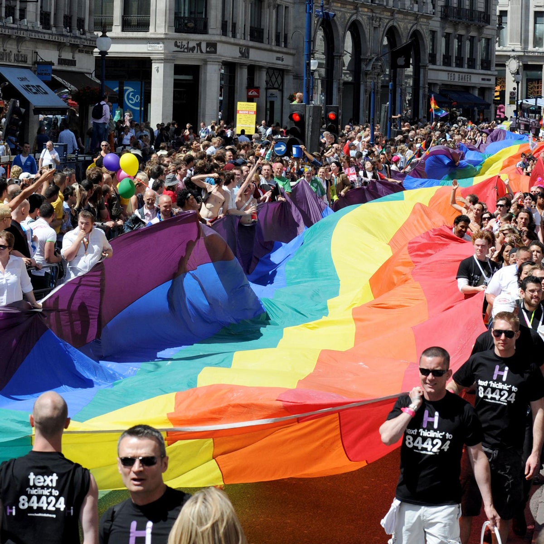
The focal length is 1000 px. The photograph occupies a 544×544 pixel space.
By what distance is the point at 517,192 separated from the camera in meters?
18.5

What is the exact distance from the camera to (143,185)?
1341 centimetres

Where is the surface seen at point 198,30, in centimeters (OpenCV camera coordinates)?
(-323, -1060, 4366)

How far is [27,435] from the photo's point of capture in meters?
6.37

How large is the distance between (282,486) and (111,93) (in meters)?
28.8

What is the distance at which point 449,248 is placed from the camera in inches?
461

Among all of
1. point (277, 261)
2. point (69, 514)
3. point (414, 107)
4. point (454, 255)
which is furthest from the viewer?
point (414, 107)

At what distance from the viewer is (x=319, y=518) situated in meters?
6.75

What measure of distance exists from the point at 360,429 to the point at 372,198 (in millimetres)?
11915

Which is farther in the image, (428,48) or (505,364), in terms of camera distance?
(428,48)

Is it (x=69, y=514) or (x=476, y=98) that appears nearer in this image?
(x=69, y=514)

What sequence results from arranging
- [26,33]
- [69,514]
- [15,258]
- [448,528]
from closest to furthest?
1. [69,514]
2. [448,528]
3. [15,258]
4. [26,33]

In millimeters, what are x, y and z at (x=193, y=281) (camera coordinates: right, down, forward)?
(-803, 100, 10234)

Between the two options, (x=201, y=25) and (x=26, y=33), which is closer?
(x=26, y=33)

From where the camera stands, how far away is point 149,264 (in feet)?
31.7

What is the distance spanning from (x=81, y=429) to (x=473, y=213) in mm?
8105

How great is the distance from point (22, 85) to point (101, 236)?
21.3 meters

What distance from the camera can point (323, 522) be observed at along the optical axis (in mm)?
6691

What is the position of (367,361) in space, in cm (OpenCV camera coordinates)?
(78, 73, 813)

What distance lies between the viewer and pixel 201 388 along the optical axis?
706 cm

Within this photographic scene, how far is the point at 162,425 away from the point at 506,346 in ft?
7.45

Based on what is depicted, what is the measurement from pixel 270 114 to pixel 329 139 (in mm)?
26356

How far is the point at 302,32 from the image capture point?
50.8m
